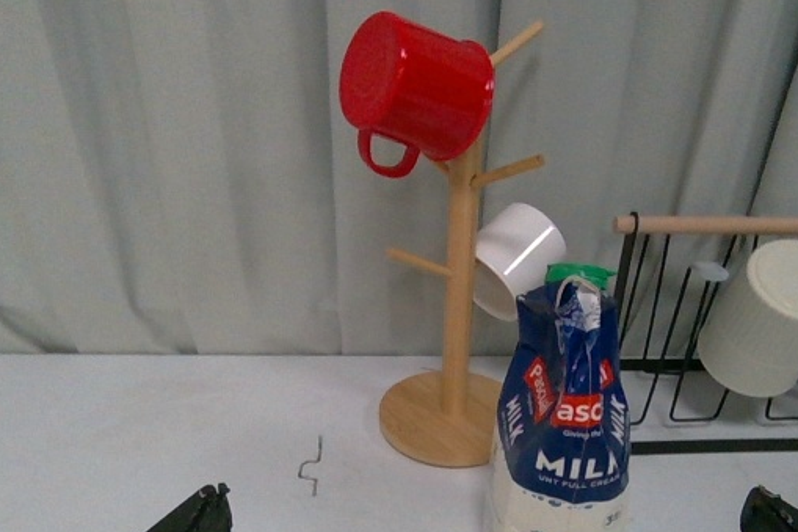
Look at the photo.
11 cm forward along the gripper axis — would that still leave it short of the milk?
=> Yes
Would you say the milk is left or right of the gripper?
=> right
